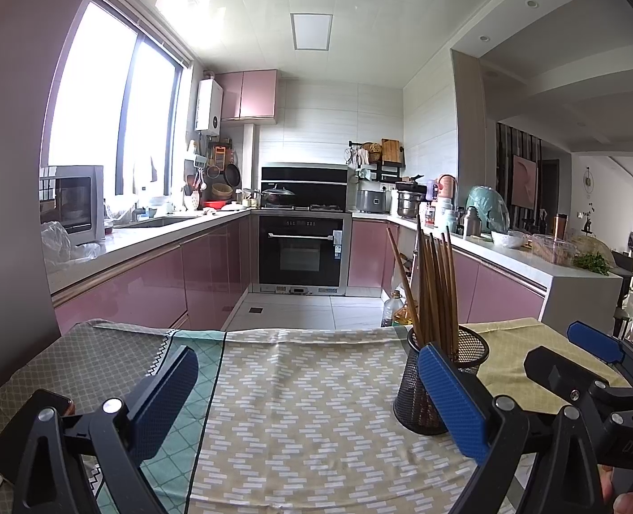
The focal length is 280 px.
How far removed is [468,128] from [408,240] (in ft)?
3.191

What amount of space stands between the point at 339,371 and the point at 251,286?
227.6 cm

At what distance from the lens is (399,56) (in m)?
1.877

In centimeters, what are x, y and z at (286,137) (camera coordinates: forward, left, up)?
(272.8, 31.4, 127.4)

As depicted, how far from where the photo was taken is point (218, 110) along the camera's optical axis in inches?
90.76

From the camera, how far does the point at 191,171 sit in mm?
2154

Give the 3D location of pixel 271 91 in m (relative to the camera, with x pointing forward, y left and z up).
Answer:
(2.370, 0.435, 1.660)

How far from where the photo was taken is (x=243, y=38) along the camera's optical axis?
1647 millimetres

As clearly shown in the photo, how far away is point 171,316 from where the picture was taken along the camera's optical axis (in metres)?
0.954

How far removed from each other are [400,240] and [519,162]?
8.175ft

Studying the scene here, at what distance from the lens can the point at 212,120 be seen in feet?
7.214

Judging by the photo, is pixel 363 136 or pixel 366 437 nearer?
pixel 366 437

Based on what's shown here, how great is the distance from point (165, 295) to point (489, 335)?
3.290 ft

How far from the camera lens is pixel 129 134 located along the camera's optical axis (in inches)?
54.96

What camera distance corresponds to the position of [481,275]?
96.8 centimetres

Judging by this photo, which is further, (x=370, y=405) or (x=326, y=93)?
(x=326, y=93)

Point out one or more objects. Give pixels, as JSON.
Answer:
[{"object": "phone", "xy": [25, 429]}, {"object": "mesh holder", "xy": [422, 409]}]

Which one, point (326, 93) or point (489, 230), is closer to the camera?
point (489, 230)
